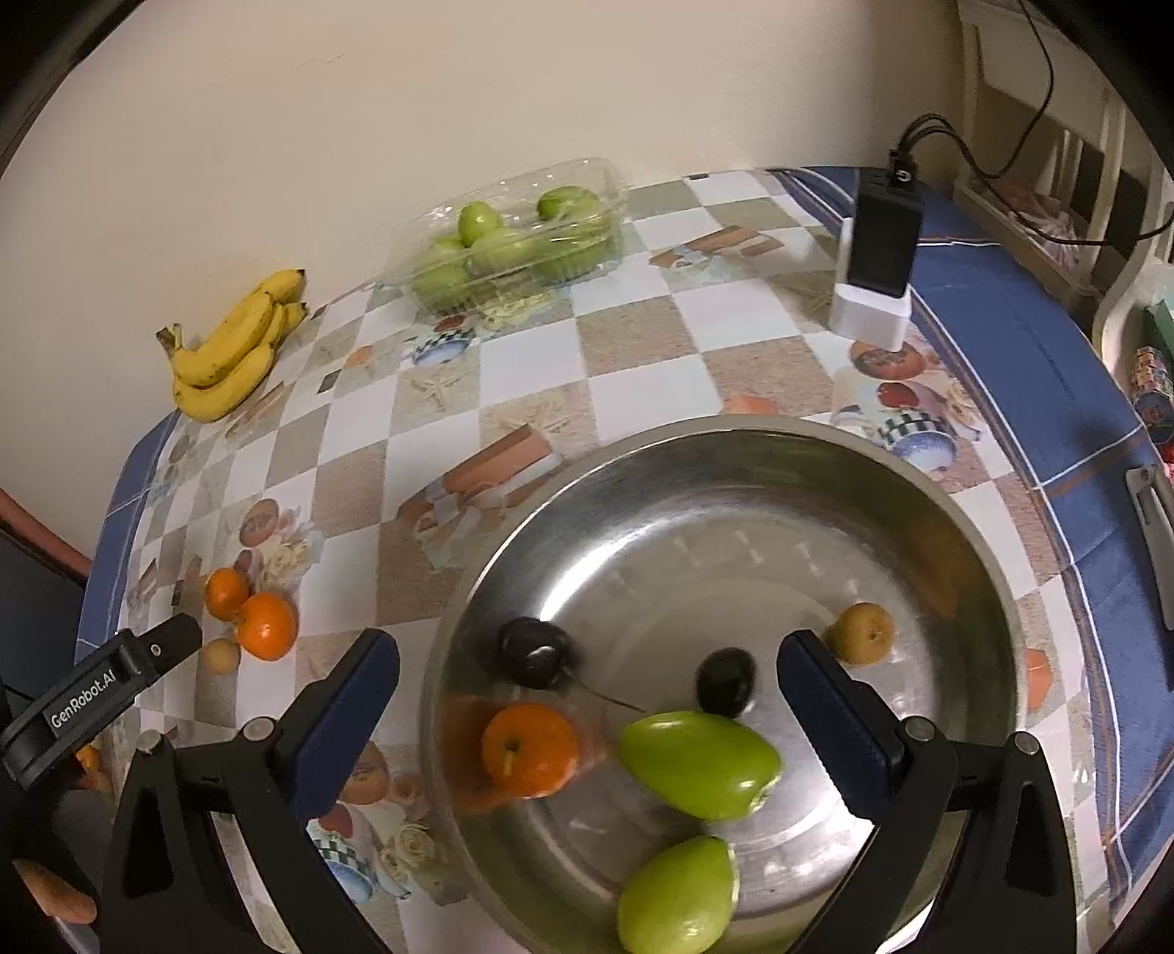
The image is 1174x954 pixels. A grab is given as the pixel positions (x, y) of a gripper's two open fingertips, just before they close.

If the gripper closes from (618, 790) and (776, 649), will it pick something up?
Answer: Yes

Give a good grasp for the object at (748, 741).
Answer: [[701, 622], [714, 840]]

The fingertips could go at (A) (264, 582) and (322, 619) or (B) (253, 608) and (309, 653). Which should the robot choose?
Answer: B

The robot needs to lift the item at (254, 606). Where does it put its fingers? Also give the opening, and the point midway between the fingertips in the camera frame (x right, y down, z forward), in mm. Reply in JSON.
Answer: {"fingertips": [[260, 685], [299, 576]], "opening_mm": 74, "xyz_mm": [-184, 76, 217]}

